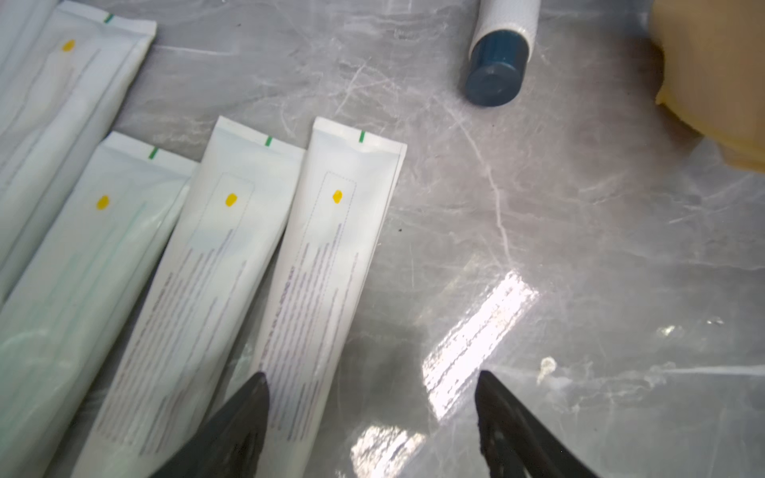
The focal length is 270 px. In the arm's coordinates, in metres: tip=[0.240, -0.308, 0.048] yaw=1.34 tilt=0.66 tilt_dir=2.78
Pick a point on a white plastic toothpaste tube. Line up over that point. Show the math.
White plastic toothpaste tube: pixel (354, 161)
Spot straight below the gripper: (369, 361)
Gap right in the image ~ -0.009 m
Gap up in the image ~ 0.092 m
Image right, in the arm's axes = (cos(yaw), sin(yaw)) = (cos(1.34), sin(1.34)) = (0.229, 0.973)
Image up, in the arm's axes = (-sin(yaw), cos(yaw)) = (-0.973, 0.229)
Move = gap right * image right + gap up * image up = -0.009 * (0.229, 0.973) + 0.092 * (-0.973, 0.229) = (-0.092, 0.012) m
New position = tip + move = (0.240, -0.308) + (-0.092, 0.012) = (0.148, -0.296) m
Distance to move = sqrt((-0.092)**2 + 0.012**2) = 0.093 m
Lined up already (within 0.02 m)? 0.093 >= 0.02, so no
